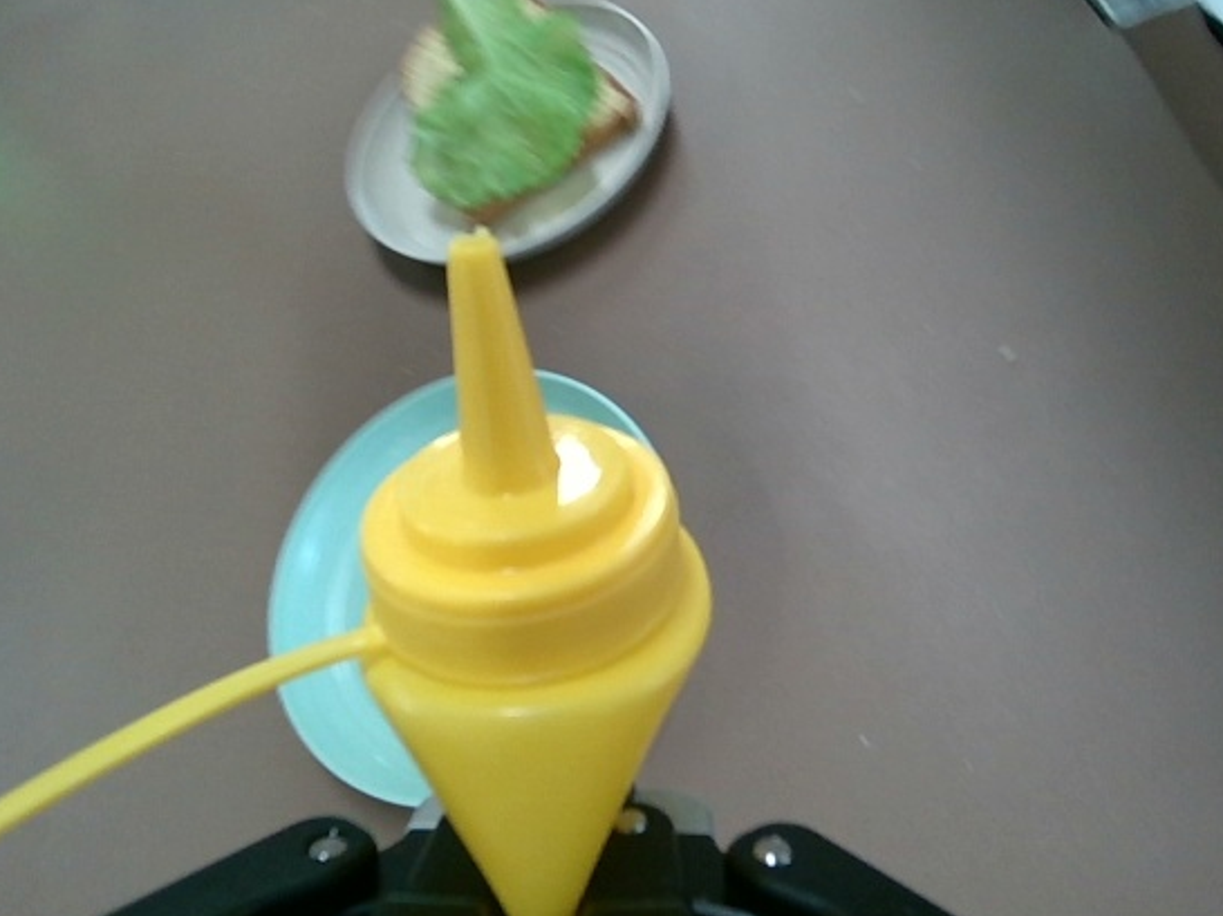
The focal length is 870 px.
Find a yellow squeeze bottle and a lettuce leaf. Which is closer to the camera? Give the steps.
Yellow squeeze bottle: pixel (536, 574), depth ≈ 9.6 cm
Lettuce leaf: pixel (502, 131), depth ≈ 47.2 cm
Depths: 9.6 < 47.2
Answer: yellow squeeze bottle
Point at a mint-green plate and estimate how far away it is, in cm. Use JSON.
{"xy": [316, 590], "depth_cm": 41.1}
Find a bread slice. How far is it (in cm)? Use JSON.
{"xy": [426, 68], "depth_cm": 51.9}
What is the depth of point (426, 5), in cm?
61.6
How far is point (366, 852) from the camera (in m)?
0.11
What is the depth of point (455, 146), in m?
0.48
